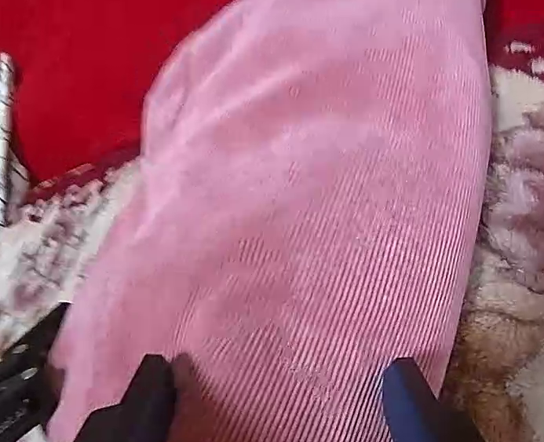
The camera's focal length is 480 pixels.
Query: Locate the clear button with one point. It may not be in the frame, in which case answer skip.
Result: skip
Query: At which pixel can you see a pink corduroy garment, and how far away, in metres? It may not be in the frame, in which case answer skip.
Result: column 303, row 188, 0.154 m
